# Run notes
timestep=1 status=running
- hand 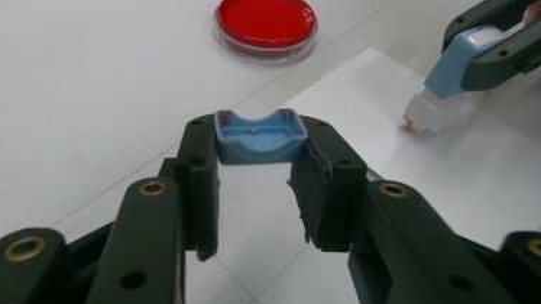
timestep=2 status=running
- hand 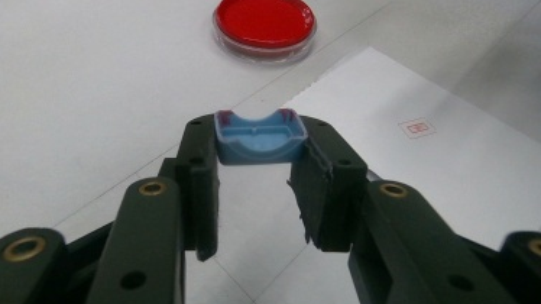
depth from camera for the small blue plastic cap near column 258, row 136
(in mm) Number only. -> 83
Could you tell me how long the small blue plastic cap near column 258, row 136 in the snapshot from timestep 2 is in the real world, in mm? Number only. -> 24
